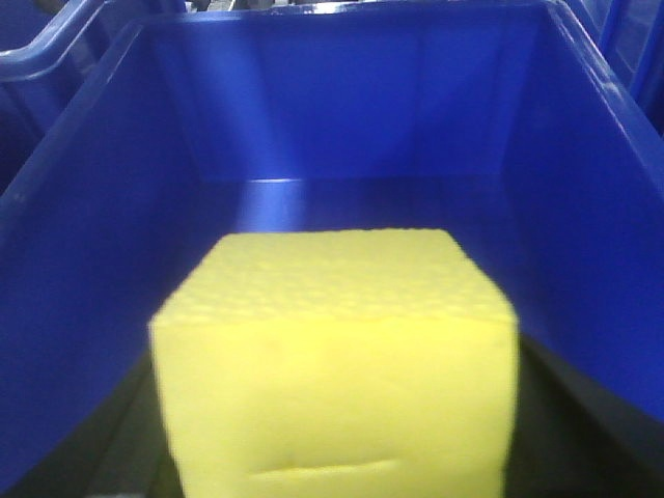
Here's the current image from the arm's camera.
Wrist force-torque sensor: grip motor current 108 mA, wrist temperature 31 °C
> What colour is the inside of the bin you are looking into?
The inside of the bin is blue.
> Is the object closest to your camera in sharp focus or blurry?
Blurry
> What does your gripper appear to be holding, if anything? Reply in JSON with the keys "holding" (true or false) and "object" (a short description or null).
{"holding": true, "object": "yellow block"}
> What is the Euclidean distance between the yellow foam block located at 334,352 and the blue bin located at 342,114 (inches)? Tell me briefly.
roughly 16.8 in
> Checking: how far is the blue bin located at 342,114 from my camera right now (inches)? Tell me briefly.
The depth is 19.0 in.
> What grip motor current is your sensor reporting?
108 mA
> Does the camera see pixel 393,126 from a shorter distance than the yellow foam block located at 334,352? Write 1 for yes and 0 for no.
0
